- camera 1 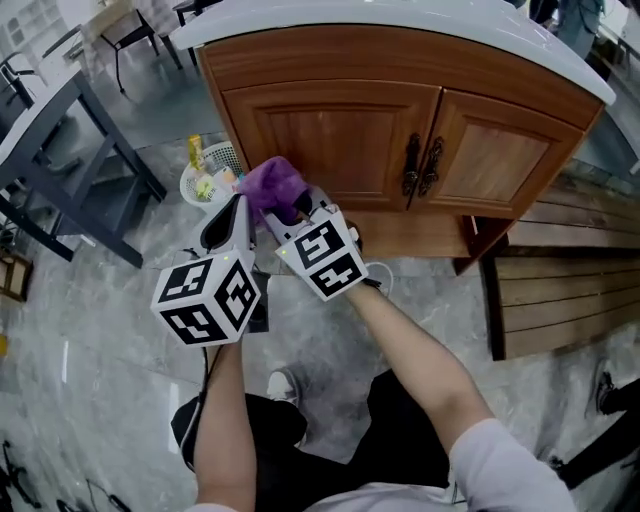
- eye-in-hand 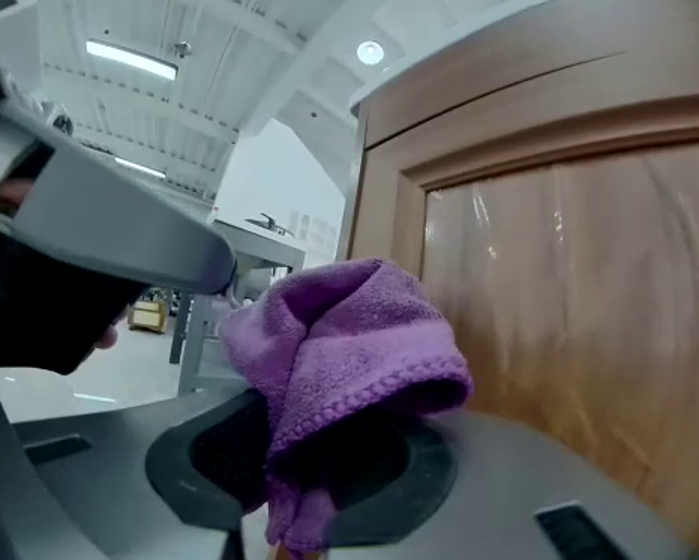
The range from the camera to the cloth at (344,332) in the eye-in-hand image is 0.09 m.
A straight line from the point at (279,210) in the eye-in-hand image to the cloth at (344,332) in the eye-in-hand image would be 4.02 m long.
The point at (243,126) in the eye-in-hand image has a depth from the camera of 2.58 m.
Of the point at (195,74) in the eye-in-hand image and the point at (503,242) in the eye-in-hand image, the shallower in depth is the point at (503,242) in the eye-in-hand image.
